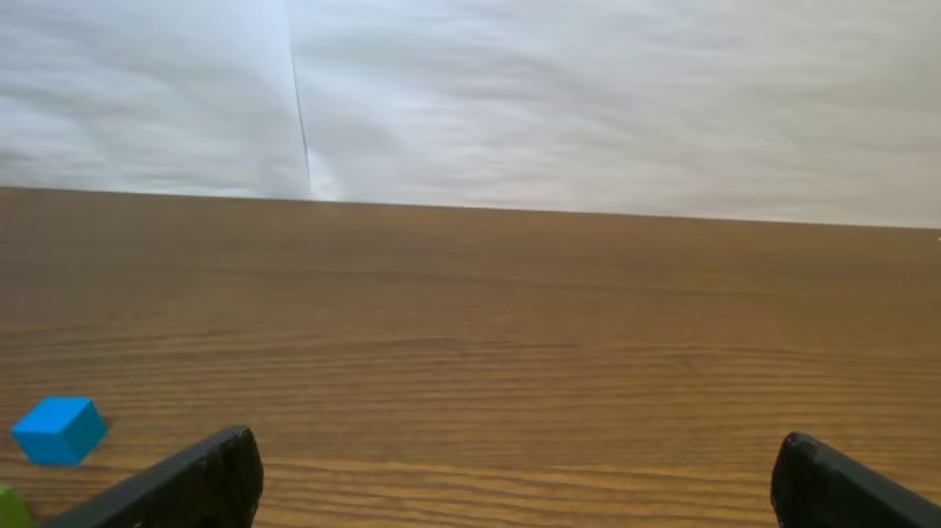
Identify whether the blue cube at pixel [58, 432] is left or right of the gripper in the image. left
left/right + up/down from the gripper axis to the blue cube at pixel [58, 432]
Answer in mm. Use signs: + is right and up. -253, -129
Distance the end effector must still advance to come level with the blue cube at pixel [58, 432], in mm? 140
